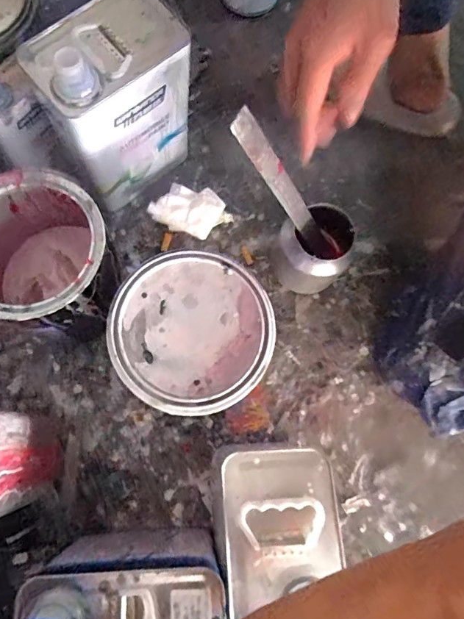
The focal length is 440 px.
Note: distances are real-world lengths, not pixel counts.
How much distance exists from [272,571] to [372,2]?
48.0cm

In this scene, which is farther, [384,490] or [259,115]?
[259,115]

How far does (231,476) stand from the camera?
45.4 cm

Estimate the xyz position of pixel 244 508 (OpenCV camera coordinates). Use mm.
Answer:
(11, 189, 444)

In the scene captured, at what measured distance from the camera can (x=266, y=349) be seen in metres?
0.44

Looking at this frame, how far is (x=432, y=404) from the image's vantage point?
0.55 meters

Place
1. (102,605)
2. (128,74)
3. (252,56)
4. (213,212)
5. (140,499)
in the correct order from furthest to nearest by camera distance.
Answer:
(252,56), (213,212), (140,499), (128,74), (102,605)

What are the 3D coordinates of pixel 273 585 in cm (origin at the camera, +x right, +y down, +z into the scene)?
(3.6, 24.8, 42.7)

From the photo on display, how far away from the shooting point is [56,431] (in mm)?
582

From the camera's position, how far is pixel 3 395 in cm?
58.4

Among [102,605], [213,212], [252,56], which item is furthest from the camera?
[252,56]

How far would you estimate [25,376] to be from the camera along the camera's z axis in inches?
23.44

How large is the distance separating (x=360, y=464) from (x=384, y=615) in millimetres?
379

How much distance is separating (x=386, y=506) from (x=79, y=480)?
1.307ft

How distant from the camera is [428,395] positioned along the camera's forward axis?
0.55 metres

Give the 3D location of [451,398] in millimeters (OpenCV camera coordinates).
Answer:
(253, 101, 545)

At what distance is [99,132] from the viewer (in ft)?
1.49

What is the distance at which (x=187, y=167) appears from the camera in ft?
2.26

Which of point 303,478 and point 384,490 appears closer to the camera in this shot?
point 303,478

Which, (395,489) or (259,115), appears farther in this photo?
(259,115)

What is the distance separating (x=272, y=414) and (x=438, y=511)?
0.791 feet

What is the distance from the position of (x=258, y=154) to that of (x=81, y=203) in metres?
0.20

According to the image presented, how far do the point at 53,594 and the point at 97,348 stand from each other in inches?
11.64
